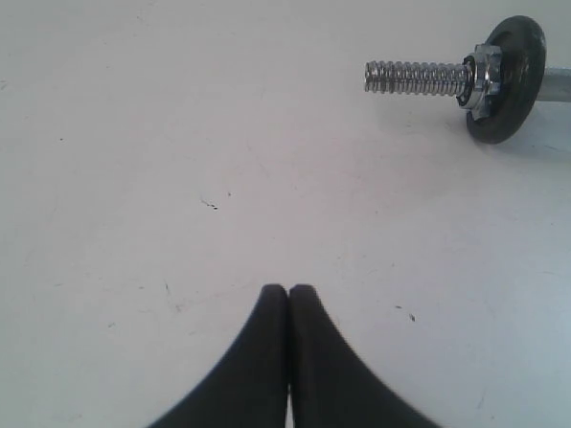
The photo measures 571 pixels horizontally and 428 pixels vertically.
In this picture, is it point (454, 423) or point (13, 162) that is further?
point (13, 162)

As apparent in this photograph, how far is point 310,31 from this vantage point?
1.699 ft

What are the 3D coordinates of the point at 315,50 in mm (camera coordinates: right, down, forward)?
(32, -171, 488)

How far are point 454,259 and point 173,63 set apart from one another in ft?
1.07

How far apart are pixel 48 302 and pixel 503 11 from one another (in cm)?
56.1

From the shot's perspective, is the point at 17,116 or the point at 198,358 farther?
the point at 17,116

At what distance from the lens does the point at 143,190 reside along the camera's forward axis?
33.2cm

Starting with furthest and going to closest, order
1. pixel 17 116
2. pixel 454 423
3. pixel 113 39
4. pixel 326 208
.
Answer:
pixel 113 39
pixel 17 116
pixel 326 208
pixel 454 423

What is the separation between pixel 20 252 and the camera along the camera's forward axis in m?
0.29

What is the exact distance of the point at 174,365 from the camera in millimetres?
240

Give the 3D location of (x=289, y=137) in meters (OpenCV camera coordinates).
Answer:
(0.004, -0.062, 0.381)

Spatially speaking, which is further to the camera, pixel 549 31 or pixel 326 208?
pixel 549 31

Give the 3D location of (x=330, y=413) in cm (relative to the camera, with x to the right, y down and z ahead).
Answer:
(0.6, 2.7, 6.7)

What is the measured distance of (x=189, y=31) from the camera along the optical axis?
20.38 inches

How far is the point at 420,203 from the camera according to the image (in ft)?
1.08

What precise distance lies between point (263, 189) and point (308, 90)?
0.14 metres

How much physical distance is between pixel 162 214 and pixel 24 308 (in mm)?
95

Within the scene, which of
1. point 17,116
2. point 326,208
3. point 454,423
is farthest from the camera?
point 17,116

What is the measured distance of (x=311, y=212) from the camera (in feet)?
1.05

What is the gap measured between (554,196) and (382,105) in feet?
0.51

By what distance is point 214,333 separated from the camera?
0.25 m

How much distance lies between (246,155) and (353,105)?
116mm

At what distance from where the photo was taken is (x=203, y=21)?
21.09 inches
